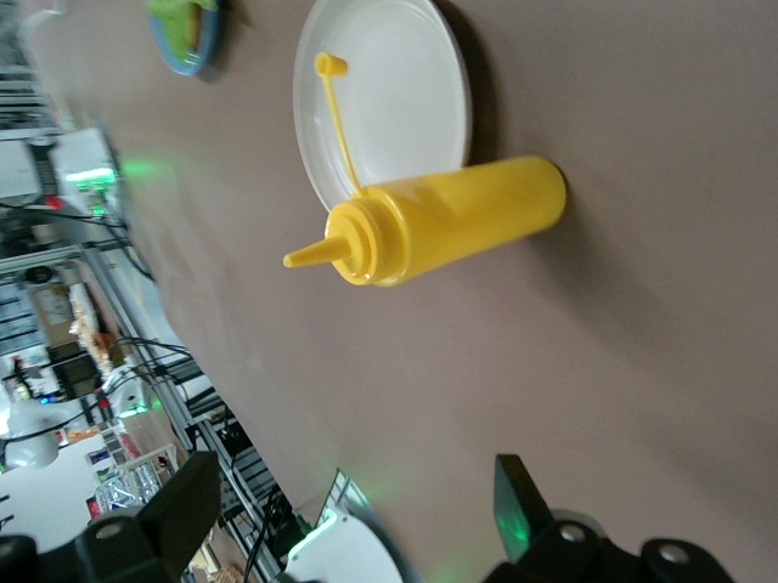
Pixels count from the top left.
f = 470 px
Left/right offset of the yellow squeeze bottle at (404, 227) with respect to the end effector? (Unit: millimeters)
=> With respect to the gripper tips, the lateral displacement of the yellow squeeze bottle at (404, 227) is 17 mm right.
Estimate depth: the yellow squeeze bottle at (404, 227). (Unit: millimeters)
=> The depth of the yellow squeeze bottle at (404, 227) is 203 mm.
